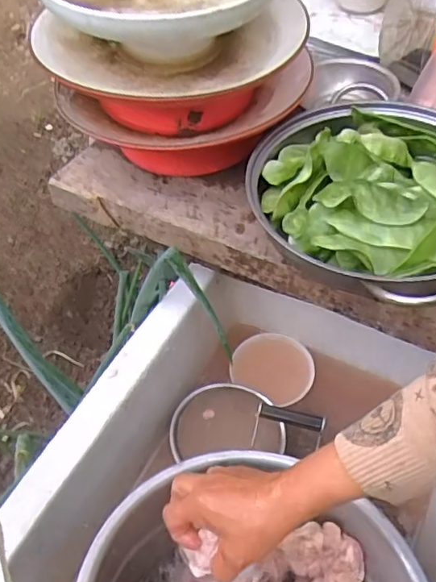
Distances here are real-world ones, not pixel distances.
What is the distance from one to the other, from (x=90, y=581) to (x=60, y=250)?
1.242m

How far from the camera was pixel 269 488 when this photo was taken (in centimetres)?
40.9

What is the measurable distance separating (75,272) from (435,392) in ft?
4.297

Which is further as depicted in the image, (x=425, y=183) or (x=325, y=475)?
(x=425, y=183)

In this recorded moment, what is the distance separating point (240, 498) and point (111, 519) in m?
0.120

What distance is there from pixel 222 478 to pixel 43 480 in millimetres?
184

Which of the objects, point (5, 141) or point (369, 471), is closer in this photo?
point (369, 471)

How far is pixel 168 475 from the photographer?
490 mm

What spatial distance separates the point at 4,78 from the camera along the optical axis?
1967 millimetres

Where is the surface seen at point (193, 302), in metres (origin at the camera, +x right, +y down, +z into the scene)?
(-0.027, 0.014, 0.622)

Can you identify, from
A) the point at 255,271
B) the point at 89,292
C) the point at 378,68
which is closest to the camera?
the point at 255,271

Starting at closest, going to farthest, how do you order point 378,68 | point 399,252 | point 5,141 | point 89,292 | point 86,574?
point 86,574, point 399,252, point 378,68, point 89,292, point 5,141

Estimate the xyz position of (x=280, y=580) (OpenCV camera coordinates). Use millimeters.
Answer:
(64, 296, 545)

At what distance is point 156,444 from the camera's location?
66.3 centimetres

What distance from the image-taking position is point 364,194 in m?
0.518

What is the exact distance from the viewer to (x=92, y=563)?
1.411ft

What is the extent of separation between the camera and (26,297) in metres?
1.472

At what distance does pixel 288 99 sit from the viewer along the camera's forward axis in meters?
0.640

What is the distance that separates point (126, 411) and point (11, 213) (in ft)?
4.012

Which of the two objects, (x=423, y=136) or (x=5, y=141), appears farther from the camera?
(x=5, y=141)

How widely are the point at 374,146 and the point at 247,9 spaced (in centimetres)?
18.5

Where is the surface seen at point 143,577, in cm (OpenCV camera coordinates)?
(-7.4, 28.8, 54.0)

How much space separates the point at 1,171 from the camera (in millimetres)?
1713
